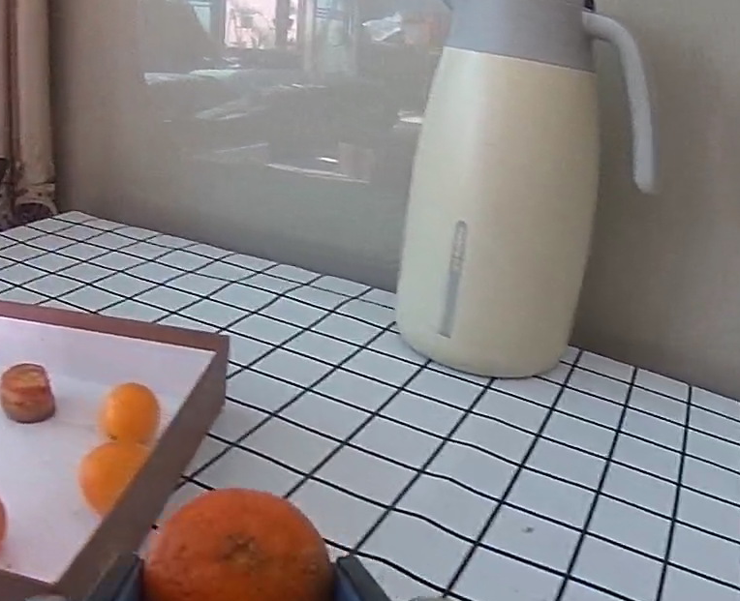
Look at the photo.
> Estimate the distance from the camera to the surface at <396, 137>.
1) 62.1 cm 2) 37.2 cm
1
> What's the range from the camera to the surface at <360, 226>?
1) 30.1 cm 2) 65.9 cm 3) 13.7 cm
2
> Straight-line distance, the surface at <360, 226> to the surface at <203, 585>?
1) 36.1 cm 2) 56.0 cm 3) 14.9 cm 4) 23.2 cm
2
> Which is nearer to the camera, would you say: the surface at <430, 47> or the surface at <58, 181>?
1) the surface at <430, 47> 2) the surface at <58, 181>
1
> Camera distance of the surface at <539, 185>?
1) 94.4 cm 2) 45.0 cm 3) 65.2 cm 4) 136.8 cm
2
